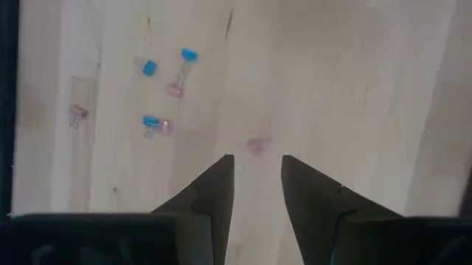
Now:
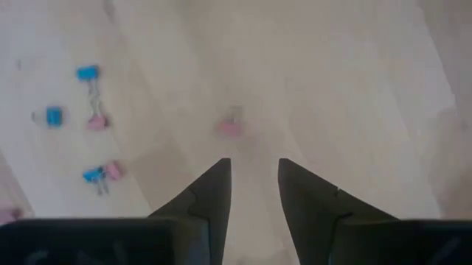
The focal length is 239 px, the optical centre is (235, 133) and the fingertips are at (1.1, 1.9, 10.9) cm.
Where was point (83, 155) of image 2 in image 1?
[152, 106]
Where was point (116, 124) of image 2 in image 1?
[185, 97]
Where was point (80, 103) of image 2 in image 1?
[171, 70]
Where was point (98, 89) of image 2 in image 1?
[189, 68]
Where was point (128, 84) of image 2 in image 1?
[210, 77]
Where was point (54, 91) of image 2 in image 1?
[160, 53]
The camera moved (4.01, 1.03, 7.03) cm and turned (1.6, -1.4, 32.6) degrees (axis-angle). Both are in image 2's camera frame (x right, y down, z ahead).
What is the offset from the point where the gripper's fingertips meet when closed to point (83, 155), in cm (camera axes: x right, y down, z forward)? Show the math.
Same point in image 1: (152, 106)
Lens distortion: small
With the camera's turn undone = (152, 106) rotated by (-1.6, 1.4, -32.6) degrees = (159, 159)
Shift in x = 159 - 83 = 76 px
Pixels from centre = 159 - 235 = -76 px
Depth = (focal length · move right - pixels from centre · move ahead) / shift = (239 · 4.01 - (-76) · 7.03) / 76 = (958.39 - (-534.28)) / 76 = 1492.67 / 76 = 19.6 cm
Right of the camera = (x - centre x) · depth / focal length = (83 - 235) · 19.6 / 239 = -12.5 cm
Down from the camera = (y - centre y) · depth / focal length = (155 - 133) · 19.6 / 239 = 1.8 cm
From the fingertips = (right, down, depth) - fingertips = (-12.5, 1.8, 19.6) - (1.1, 1.9, 10.9) = (-13.6, -0.1, 8.7) cm
Between the fingers? no
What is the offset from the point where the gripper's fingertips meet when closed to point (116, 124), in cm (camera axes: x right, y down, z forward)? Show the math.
Same point in image 1: (185, 97)
Lens distortion: small
With the camera's turn undone = (185, 97) rotated by (-1.6, 1.4, -32.6) degrees = (181, 134)
Shift in x = 181 - 116 = 65 px
Pixels from centre = 181 - 235 = -54 px
Depth = (focal length · move right - pixels from centre · move ahead) / shift = (239 · 4.01 - (-54) · 7.03) / 65 = (958.39 - (-379.62)) / 65 = 1338.01 / 65 = 20.6 cm
Right of the camera = (x - centre x) · depth / focal length = (116 - 235) · 20.6 / 239 = -10.3 cm
Down from the camera = (y - centre y) · depth / focal length = (124 - 133) · 20.6 / 239 = -0.8 cm
From the fingertips = (right, down, depth) - fingertips = (-10.3, -0.8, 20.6) - (1.1, 1.9, 10.9) = (-11.4, -2.7, 9.7) cm
Between the fingers? no
